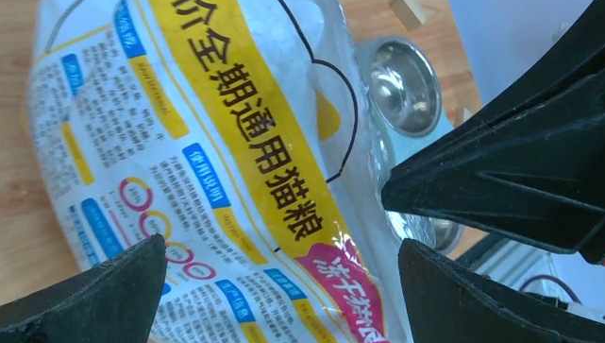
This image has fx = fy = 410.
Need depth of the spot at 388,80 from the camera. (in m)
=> 0.565
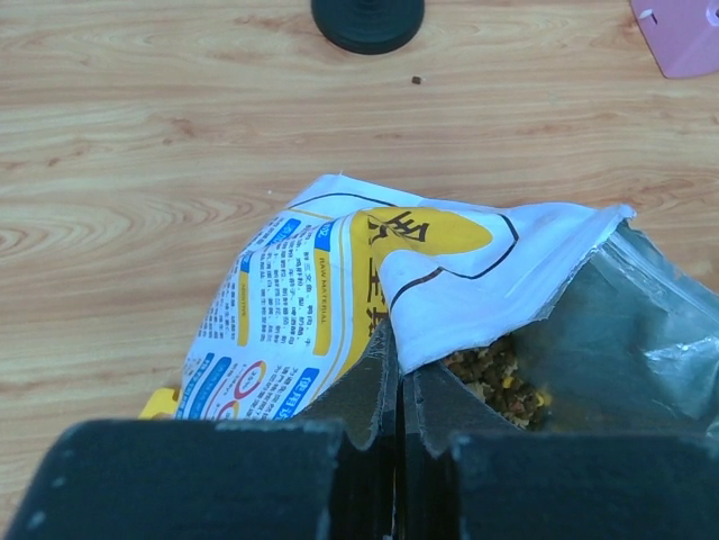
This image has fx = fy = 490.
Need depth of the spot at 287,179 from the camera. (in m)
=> 0.440
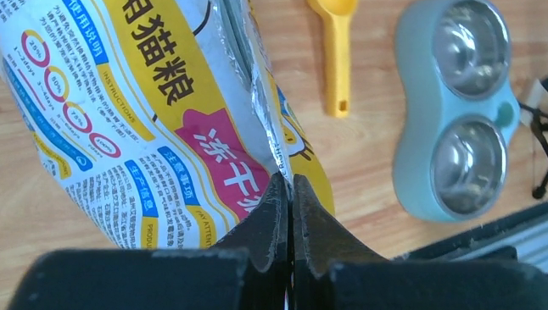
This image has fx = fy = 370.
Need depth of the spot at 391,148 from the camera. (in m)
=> 0.470
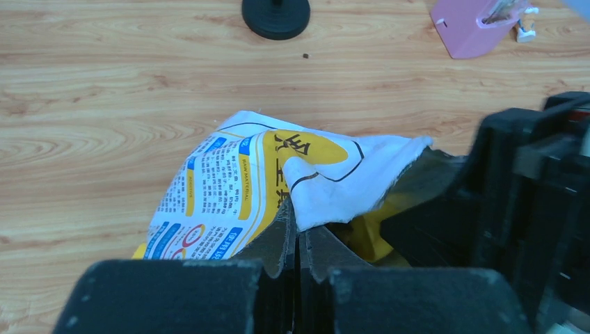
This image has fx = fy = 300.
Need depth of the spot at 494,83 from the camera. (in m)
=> 0.508
